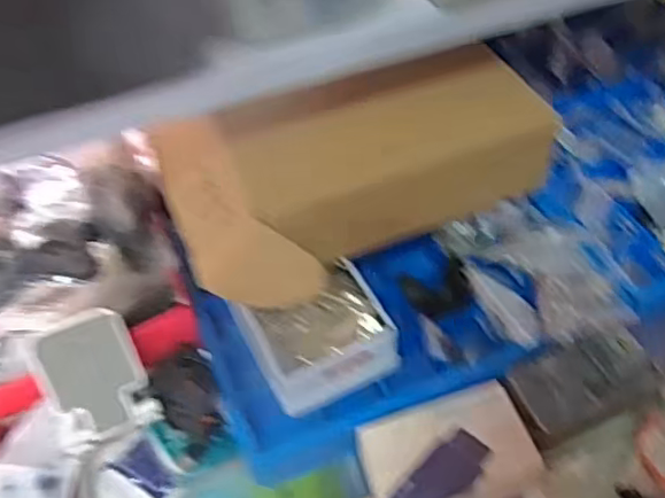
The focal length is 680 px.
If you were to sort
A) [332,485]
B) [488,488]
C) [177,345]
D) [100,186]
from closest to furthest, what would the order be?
[488,488]
[177,345]
[100,186]
[332,485]

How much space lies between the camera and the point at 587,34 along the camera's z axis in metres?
0.809

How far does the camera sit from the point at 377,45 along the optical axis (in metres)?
0.499

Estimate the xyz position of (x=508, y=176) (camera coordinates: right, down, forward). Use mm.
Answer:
(155, -64, 592)

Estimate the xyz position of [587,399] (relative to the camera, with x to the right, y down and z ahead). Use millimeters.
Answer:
(199, 118, 518)

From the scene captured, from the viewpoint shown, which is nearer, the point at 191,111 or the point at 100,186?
the point at 191,111

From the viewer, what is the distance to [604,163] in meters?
0.683

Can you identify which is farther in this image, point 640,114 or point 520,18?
point 640,114

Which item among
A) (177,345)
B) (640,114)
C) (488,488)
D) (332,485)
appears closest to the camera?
(488,488)

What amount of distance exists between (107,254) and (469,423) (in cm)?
32.9

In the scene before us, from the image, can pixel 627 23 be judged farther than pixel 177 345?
Yes

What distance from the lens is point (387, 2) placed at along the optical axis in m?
0.484

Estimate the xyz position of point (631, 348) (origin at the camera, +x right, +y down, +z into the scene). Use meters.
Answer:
(0.236, 0.078, 0.522)

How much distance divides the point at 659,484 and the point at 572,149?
357mm

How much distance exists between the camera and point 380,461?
0.513 metres

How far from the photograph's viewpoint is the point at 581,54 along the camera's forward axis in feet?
2.596

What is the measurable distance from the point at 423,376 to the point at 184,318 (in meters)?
0.199

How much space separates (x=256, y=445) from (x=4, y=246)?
0.921ft

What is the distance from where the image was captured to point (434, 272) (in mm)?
659

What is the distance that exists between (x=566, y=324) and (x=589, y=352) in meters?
0.029

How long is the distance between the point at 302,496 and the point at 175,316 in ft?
0.858

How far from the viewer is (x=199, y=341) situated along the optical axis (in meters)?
0.561

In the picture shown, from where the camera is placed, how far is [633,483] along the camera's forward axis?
1.626ft
